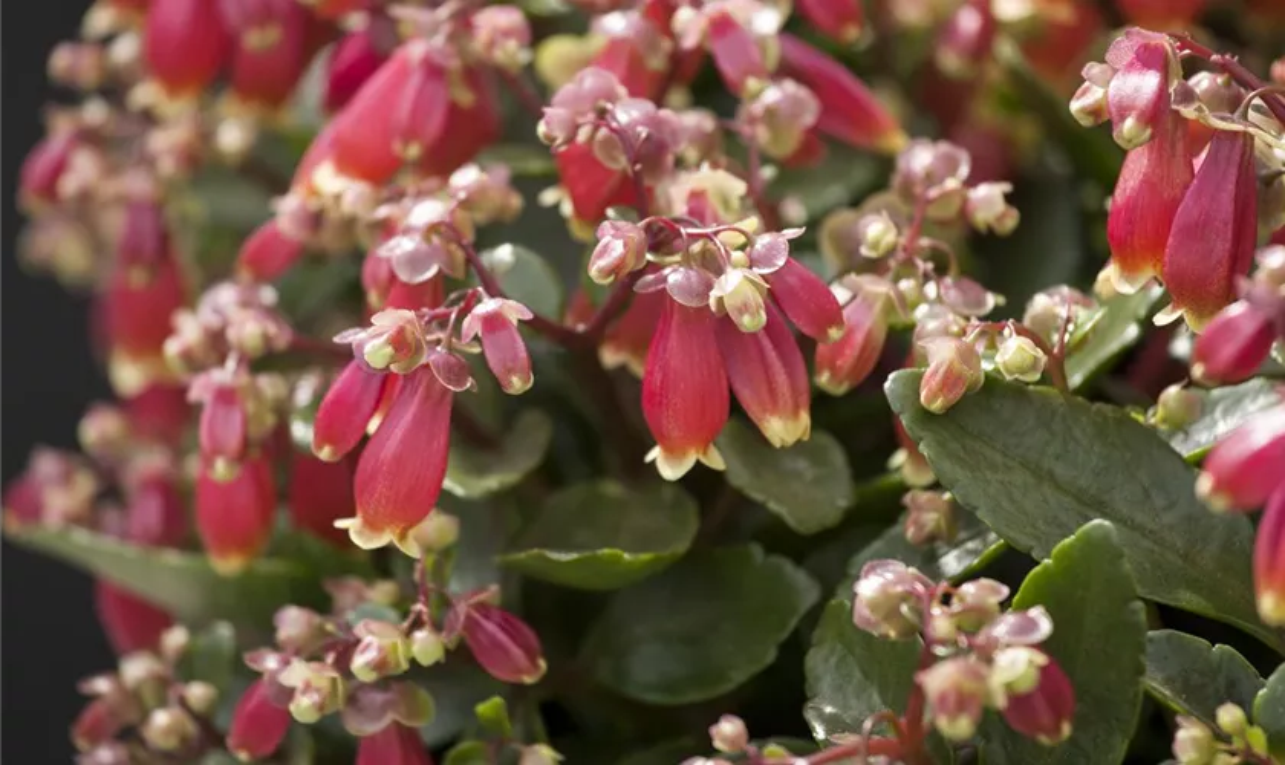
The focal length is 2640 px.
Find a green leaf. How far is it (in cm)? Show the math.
Location: (698, 625)
Endpoints: (591, 670), (811, 579)
Apparent span = sqrt((811 - 591)**2 + (670 - 579)**2) = 238 px
Physical span ~ 3.3 cm
Depth = focal length * physical span / apparent span = 2640 * 3.3 / 238 = 36.6 cm
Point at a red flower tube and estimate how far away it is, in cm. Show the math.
Location: (1213, 230)
Endpoints: (1190, 325), (1238, 132)
Apparent span = sqrt((1238 - 1190)**2 + (325 - 132)**2) = 199 px
Physical span ~ 2.3 cm
Depth = focal length * physical span / apparent span = 2640 * 2.3 / 199 = 30.5 cm
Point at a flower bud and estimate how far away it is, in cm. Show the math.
Location: (499, 641)
Endpoints: (455, 608), (543, 675)
Apparent span = sqrt((543 - 455)**2 + (675 - 608)**2) = 111 px
Physical span ~ 1.4 cm
Depth = focal length * physical span / apparent span = 2640 * 1.4 / 111 = 33.3 cm
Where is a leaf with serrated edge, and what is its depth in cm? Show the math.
Location: (1082, 484)
Endpoints: (889, 383), (1281, 640)
Apparent span = sqrt((1281 - 889)**2 + (640 - 383)**2) = 469 px
Physical span ~ 5.7 cm
Depth = focal length * physical span / apparent span = 2640 * 5.7 / 469 = 32.1 cm
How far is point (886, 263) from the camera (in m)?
0.35
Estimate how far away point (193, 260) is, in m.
0.47
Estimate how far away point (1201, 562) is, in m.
0.32
